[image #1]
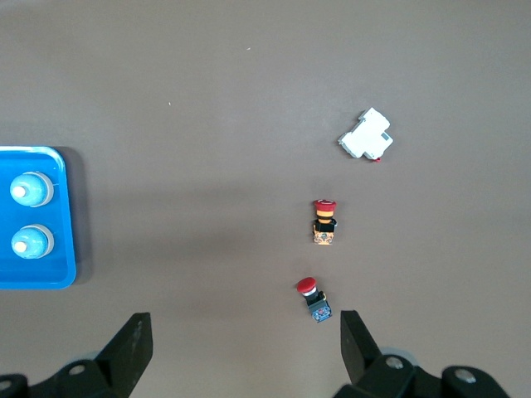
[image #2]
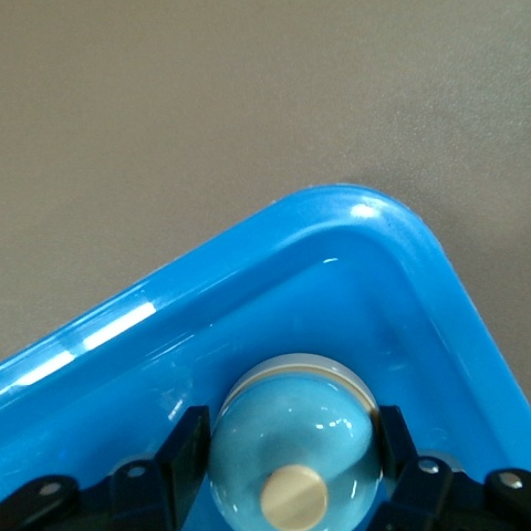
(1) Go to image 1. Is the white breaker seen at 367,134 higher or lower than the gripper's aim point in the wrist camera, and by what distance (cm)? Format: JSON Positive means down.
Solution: {"down_cm": -12.5}
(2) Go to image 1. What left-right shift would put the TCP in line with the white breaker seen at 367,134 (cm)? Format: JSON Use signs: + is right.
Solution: {"right_cm": 18.1}
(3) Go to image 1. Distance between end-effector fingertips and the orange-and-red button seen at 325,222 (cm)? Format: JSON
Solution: {"value_cm": 41.9}
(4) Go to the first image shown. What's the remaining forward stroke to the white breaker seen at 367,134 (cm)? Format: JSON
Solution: {"value_cm": 38.7}
